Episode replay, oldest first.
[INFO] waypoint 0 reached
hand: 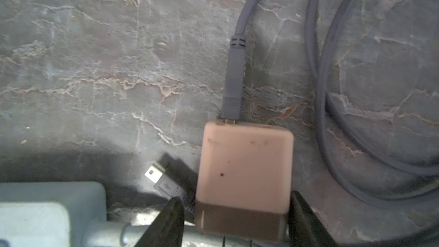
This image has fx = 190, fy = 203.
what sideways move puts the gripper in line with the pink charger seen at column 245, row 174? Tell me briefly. Looks like 0.6 cm to the right.
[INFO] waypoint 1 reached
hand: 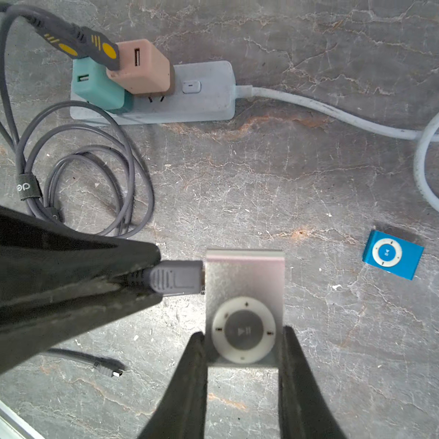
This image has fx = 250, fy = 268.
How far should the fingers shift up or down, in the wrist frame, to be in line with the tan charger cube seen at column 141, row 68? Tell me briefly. Go 9.6 cm up.
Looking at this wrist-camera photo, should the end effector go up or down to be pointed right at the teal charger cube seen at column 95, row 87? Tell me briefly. Nudge it up.
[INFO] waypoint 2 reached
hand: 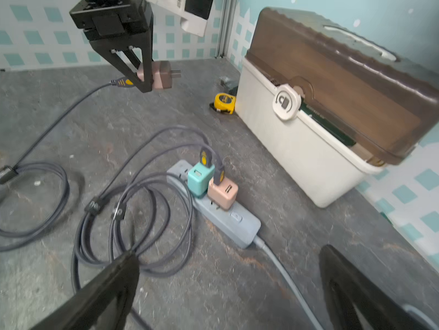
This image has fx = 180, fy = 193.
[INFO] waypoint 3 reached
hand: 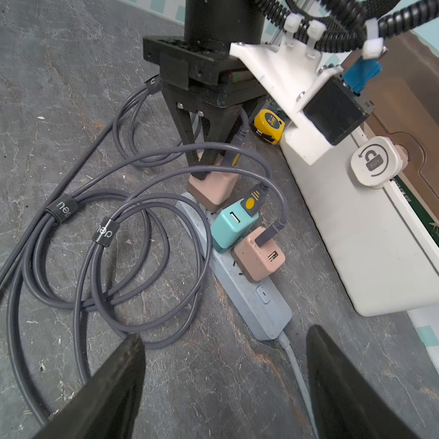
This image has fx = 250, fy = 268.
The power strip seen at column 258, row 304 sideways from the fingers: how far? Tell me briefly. It comes to 3.8 cm to the right.
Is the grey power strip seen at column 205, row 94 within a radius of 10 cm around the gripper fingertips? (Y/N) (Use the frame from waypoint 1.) N
